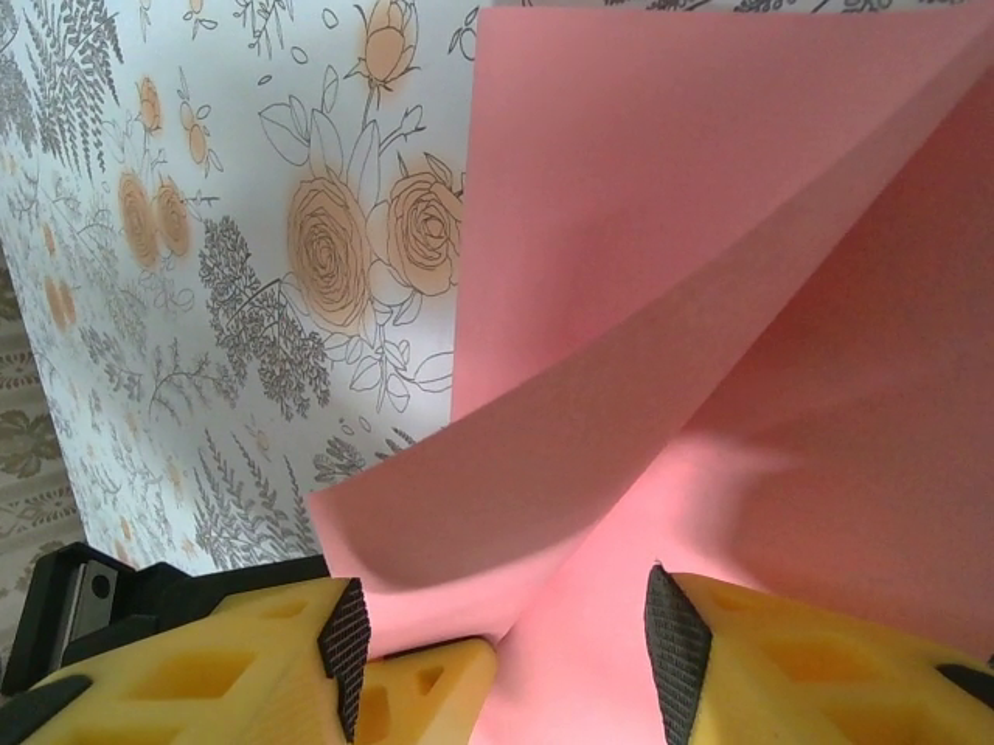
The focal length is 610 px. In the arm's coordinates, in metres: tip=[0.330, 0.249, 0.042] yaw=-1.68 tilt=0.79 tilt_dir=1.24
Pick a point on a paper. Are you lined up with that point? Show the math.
Paper: pixel (657, 210)
Going straight down, the gripper lands at: (588, 549)
Offset right in the picture ≈ 0.007 m
Offset up in the picture ≈ 0.057 m
Picture right, in the arm's axes = (cos(yaw), sin(yaw)) = (cos(-1.68), sin(-1.68)) = (-0.109, -0.994)
Picture up, in the arm's axes = (-sin(yaw), cos(yaw)) = (0.994, -0.109)
Move = offset right × picture right + offset up × picture up = 0.007 × (-0.109, -0.994) + 0.057 × (0.994, -0.109) = (0.056, -0.013) m
Target = tip + move = (0.330, 0.249) + (0.056, -0.013) = (0.386, 0.236) m
Length of the move = √(0.056² + (-0.013)²) = 0.057 m
Lined up (within 0.02 m)? 0.057 ≥ 0.02, so no
